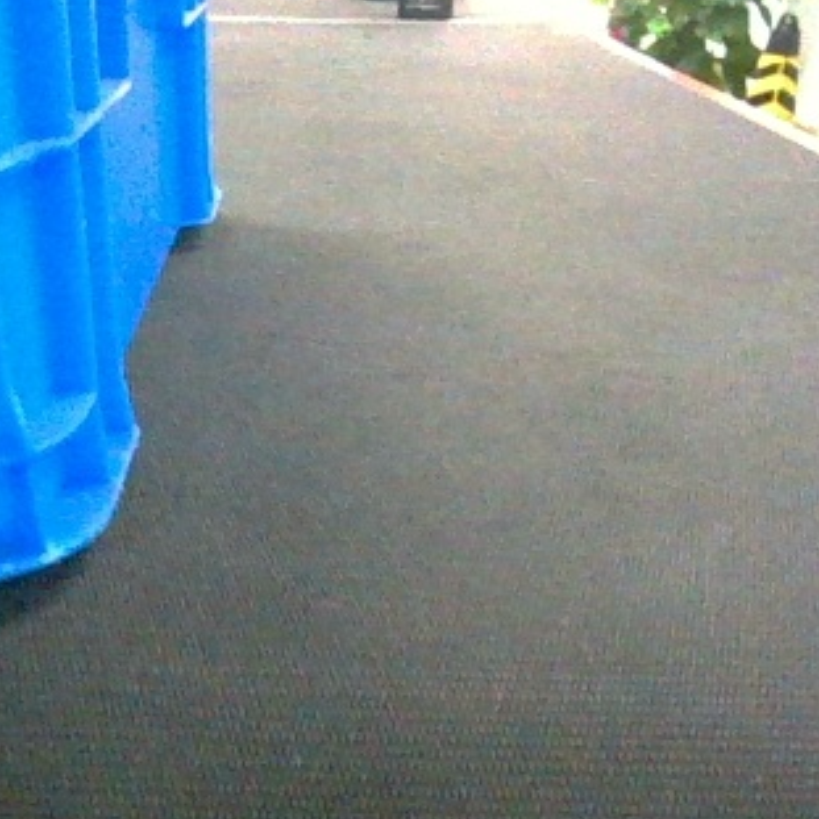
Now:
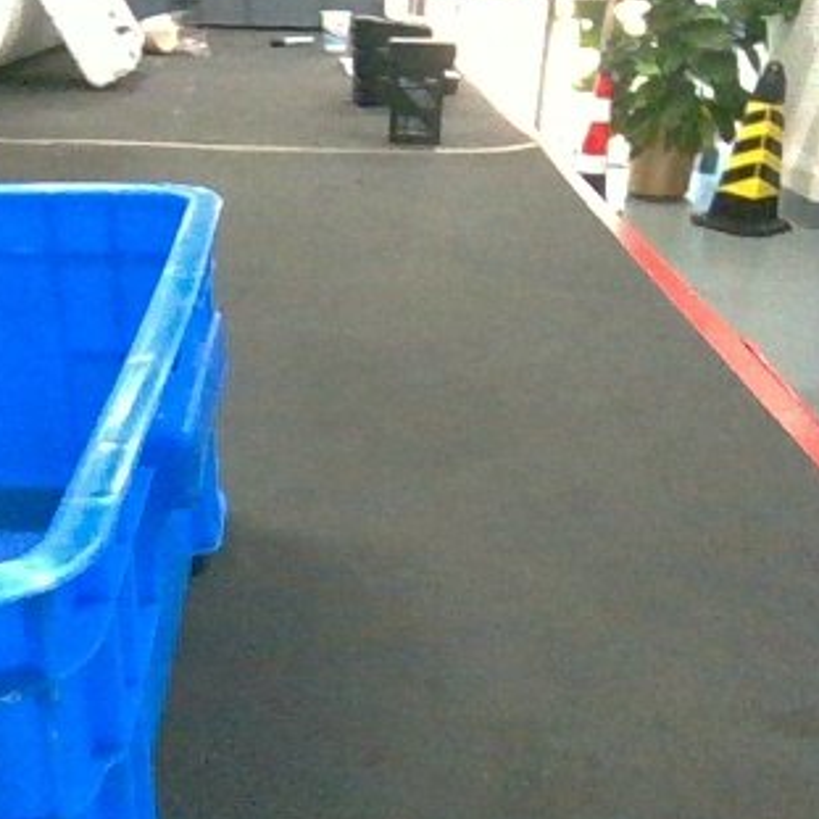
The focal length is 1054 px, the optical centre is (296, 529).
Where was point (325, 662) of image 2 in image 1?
[338, 303]
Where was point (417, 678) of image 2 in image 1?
[441, 312]
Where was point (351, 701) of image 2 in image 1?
[368, 327]
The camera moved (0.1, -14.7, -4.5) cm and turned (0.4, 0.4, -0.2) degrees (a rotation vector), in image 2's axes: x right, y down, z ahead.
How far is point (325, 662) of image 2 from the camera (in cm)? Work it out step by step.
In image 1: (338, 303)
Lens distortion: small
Without the rotation = (338, 303) rotated by (-0.4, -0.4, 0.2) degrees = (331, 311)
Parallax in y = 311 - 662 = -351 px
Pixels from centre = 311 - 529 = -218 px
Depth = (focal length × move down - pixels from centre × move ahead) / parallax = (1054 × (-14.7) - (-218) × (-4.5)) / (-351) = (-15493.8 - 981) / (-351) = -16474.8 / (-351) = 46.9 cm
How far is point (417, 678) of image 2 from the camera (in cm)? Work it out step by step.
In image 1: (441, 312)
Lens distortion: small
Without the rotation = (441, 312) rotated by (-0.4, -0.4, 0.2) degrees = (434, 320)
Parallax in y = 320 - 678 = -358 px
Pixels from centre = 320 - 529 = -209 px
Depth = (focal length × move down - pixels from centre × move ahead) / parallax = (1054 × (-14.7) - (-209) × (-4.5)) / (-358) = (-15493.8 - 940.5) / (-358) = -16434.3 / (-358) = 45.9 cm
